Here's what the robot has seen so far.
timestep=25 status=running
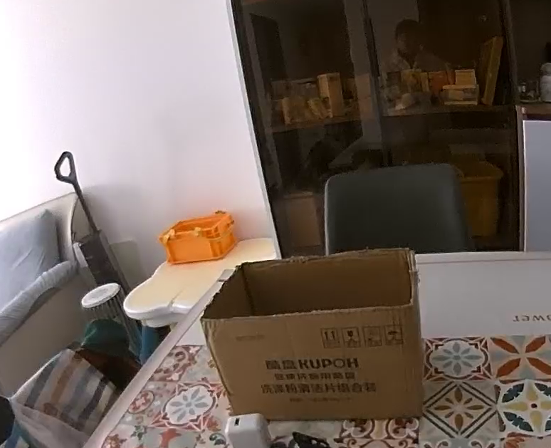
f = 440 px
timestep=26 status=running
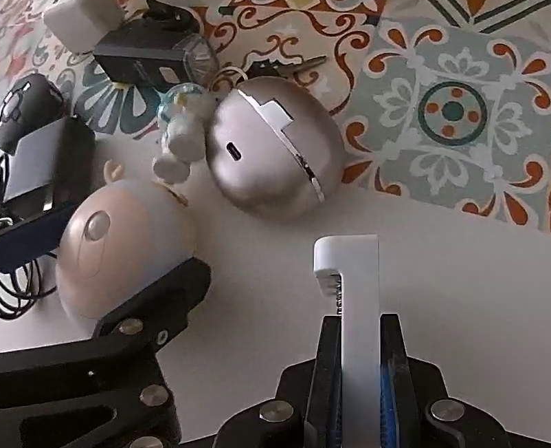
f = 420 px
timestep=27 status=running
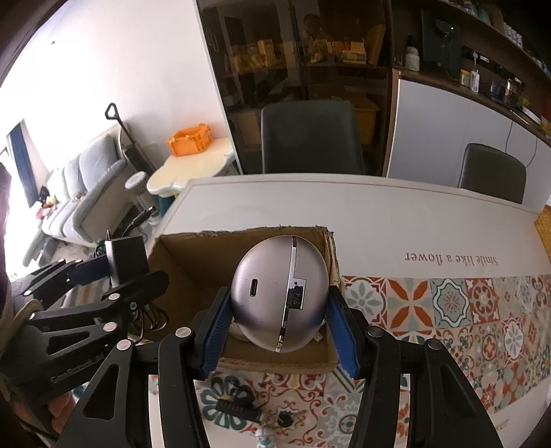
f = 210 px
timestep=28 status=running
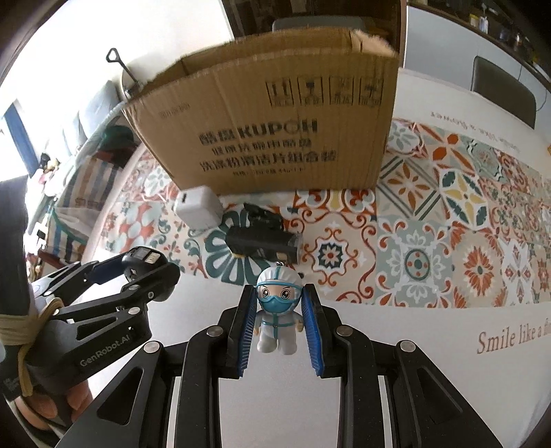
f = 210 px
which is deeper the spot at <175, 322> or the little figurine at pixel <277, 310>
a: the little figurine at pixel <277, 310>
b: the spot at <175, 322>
b
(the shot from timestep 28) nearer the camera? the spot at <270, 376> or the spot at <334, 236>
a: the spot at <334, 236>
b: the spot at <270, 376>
b
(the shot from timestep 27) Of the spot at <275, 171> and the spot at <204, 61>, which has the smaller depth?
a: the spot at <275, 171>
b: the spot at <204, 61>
a
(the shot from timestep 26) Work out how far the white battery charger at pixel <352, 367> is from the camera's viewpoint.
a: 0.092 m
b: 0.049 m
a
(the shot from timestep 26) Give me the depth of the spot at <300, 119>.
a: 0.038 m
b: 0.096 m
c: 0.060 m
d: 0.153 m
d
